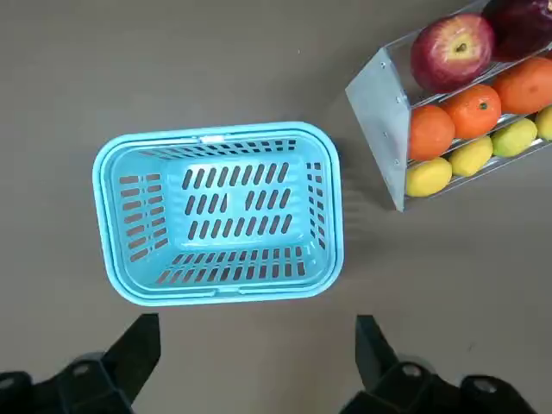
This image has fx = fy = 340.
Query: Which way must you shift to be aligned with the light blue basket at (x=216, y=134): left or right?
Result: left
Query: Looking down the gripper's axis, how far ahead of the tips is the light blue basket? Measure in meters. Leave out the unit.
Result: 0.285
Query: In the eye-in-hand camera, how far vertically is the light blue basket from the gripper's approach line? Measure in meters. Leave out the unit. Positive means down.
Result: -0.114
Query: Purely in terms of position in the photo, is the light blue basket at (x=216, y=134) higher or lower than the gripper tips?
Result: higher
